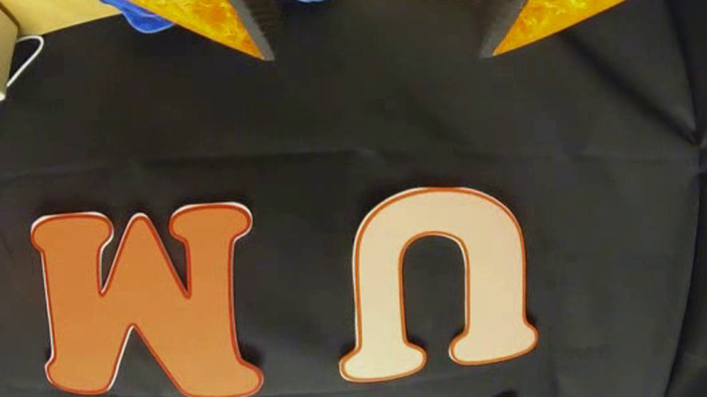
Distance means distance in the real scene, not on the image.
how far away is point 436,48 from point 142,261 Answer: 0.561 meters
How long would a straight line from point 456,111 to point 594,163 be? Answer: 0.246 meters
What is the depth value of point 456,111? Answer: 0.616 meters
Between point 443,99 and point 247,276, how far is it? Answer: 0.405 meters
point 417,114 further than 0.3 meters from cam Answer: yes
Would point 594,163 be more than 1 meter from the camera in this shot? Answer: no
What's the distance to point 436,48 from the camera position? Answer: 0.627 meters
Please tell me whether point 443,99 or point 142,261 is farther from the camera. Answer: point 443,99
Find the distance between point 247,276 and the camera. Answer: 0.566 meters
